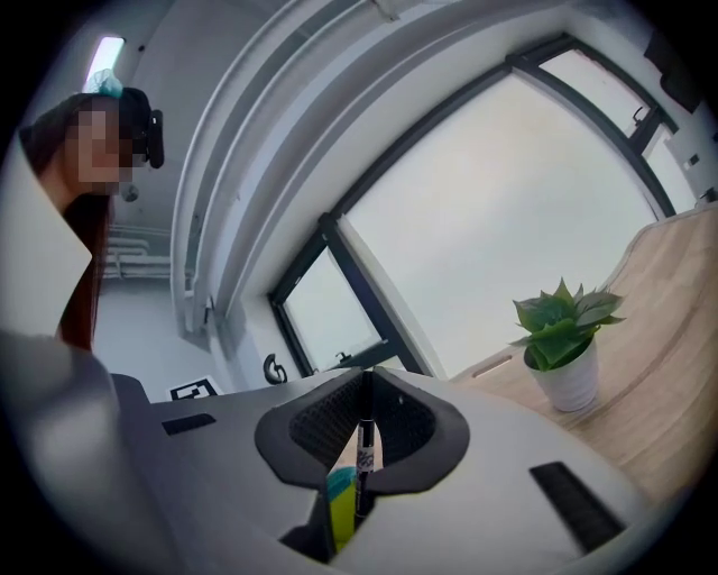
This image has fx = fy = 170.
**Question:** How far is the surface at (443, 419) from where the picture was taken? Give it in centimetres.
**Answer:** 5.2 centimetres.

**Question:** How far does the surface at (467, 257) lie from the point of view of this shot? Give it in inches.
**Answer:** 28.4 inches.

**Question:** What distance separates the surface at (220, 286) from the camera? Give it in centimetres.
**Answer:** 129.1 centimetres.

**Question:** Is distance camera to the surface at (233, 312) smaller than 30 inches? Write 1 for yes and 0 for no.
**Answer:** 0

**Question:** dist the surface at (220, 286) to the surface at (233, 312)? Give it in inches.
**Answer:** 11.3 inches.

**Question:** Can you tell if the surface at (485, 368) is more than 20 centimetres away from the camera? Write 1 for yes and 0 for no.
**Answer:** 1

